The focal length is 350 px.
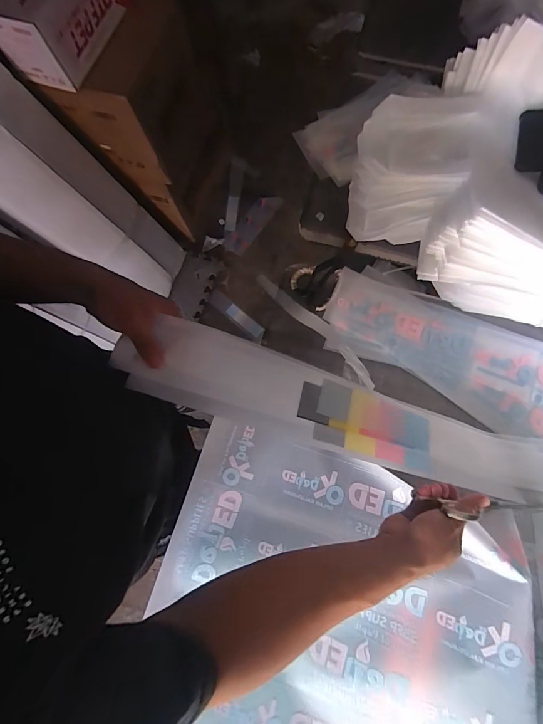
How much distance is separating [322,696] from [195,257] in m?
1.420

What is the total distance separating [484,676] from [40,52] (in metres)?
1.364

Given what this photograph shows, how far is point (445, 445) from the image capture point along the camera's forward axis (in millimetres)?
491

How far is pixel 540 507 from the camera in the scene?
481mm

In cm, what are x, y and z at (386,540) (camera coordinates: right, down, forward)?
(12.5, 18.6, 38.3)

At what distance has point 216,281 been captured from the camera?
1.534m

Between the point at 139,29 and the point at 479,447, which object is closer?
the point at 479,447

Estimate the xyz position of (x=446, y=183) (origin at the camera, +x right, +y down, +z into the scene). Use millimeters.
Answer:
(218, -222, 403)

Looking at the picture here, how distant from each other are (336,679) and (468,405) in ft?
1.345

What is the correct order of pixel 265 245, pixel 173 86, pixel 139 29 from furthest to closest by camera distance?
pixel 265 245 > pixel 173 86 > pixel 139 29

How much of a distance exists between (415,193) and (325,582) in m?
0.455

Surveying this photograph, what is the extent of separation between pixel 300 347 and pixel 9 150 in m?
0.864

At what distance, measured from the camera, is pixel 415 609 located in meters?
0.461

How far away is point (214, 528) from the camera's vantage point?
0.545 m

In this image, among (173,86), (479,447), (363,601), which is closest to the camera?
(363,601)

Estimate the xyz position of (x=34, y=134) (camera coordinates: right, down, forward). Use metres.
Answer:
(-0.577, -0.569, 0.895)

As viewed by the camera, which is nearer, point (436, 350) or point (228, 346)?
point (228, 346)

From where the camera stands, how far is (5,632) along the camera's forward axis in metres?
0.305

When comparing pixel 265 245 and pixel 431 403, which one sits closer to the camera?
pixel 431 403

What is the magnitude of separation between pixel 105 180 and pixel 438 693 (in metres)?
1.326

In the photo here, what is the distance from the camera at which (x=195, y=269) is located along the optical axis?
59.77 inches

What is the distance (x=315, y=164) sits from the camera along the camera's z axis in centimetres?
66.5

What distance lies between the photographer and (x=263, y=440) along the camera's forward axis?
556mm
